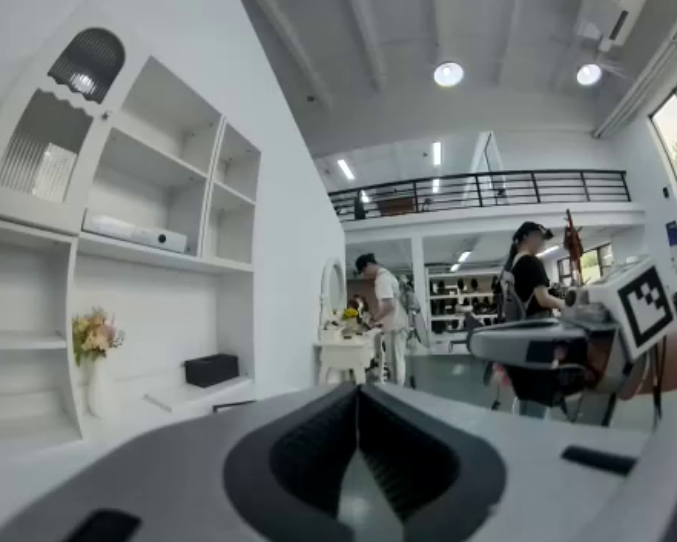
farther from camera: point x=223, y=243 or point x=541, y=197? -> Farther: point x=541, y=197
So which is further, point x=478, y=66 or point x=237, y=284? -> Point x=478, y=66 lies farther out.
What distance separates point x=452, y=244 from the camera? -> The depth is 4.72 m.
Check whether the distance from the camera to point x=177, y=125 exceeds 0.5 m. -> Yes
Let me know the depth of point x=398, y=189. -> Roughly 4.97 m.
